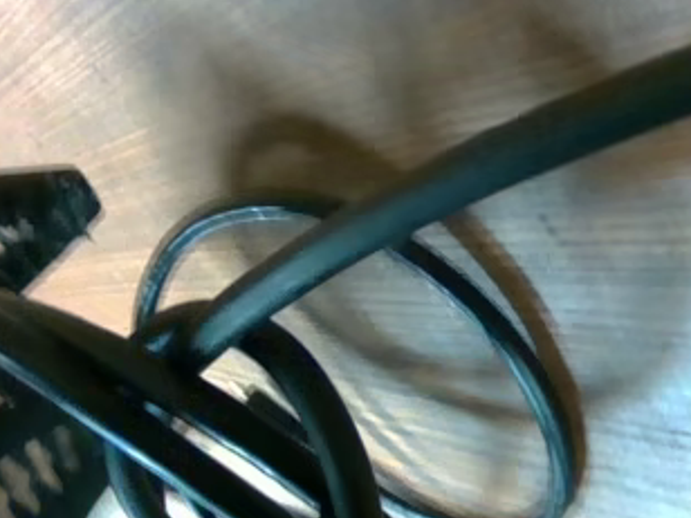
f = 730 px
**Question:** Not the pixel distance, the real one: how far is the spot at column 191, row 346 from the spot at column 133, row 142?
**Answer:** about 11.7 cm

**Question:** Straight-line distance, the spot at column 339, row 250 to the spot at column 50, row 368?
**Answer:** about 4.2 cm

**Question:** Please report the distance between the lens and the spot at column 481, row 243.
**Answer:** about 12.7 cm

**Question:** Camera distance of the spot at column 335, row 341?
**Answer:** about 18.1 cm

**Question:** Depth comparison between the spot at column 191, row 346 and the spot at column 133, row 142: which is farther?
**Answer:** the spot at column 133, row 142

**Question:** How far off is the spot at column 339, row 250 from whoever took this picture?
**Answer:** about 8.2 cm

